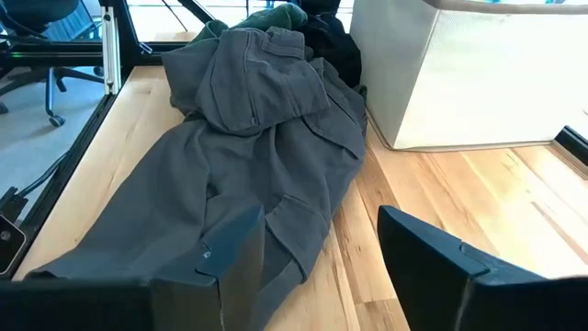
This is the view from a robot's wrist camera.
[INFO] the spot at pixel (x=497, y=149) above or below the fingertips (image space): Above.
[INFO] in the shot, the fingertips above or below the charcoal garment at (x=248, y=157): Below.
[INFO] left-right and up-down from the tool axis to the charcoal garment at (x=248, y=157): Left 74 millimeters and down 66 millimeters.
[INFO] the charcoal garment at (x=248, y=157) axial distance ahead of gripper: 262 millimeters.
